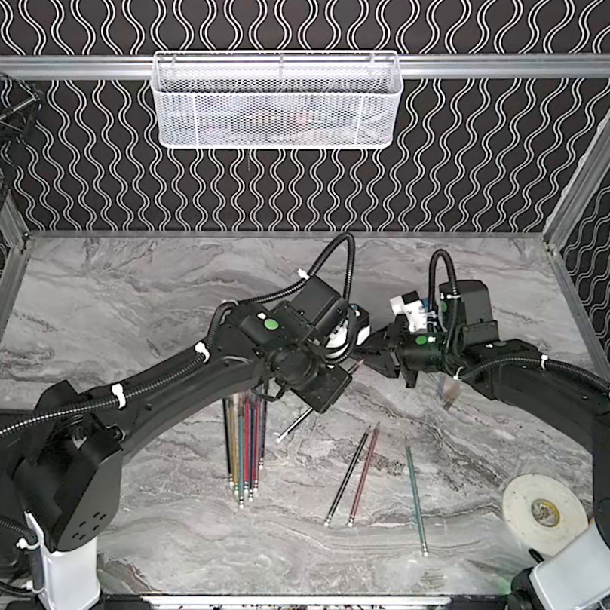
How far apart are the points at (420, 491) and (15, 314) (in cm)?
80.3
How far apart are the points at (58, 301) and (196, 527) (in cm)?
53.0
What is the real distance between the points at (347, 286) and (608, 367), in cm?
66.5
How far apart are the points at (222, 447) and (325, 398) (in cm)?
27.0
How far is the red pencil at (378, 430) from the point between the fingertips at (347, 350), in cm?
16.6
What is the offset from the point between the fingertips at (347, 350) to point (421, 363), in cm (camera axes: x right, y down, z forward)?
9.0, 0.9, -8.7
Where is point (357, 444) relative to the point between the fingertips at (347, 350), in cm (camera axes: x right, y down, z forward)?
2.3, 15.9, 4.2
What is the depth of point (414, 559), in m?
0.821
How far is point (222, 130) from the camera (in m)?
0.913
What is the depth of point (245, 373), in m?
0.570
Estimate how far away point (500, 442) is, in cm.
93.1
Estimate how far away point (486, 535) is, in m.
0.842
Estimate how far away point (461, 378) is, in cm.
71.9
